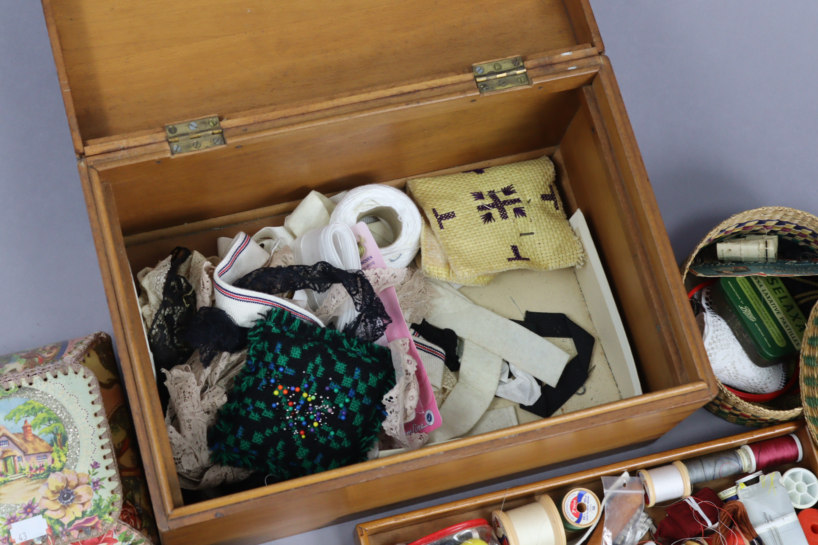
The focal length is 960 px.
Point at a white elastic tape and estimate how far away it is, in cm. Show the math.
Pixel: (496, 334)
Opposite edges: (429, 282), (562, 370)
Size in pixels = √((562 - 429)² + (370 - 282)²) = 159 px
Real size ≈ 12.5 cm
Depth = focal length × real size / size in pixels = 960 × 12.5 / 159 = 75.5 cm
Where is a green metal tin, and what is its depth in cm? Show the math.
Pixel: (762, 316)
Opposite edges: (731, 277), (792, 354)
Size in pixels = √((792 - 731)² + (354 - 277)²) = 98 px
Real size ≈ 7.6 cm
Depth = focal length × real size / size in pixels = 960 × 7.6 / 98 = 74.4 cm
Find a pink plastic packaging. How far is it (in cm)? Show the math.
Pixel: (397, 333)
Opposite edges: (361, 221), (433, 429)
Size in pixels = √((433 - 361)² + (429 - 221)²) = 220 px
Real size ≈ 16.2 cm
Depth = focal length × real size / size in pixels = 960 × 16.2 / 220 = 70.7 cm
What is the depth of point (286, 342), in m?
0.659
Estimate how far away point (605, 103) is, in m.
0.672
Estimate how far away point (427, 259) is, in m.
0.742
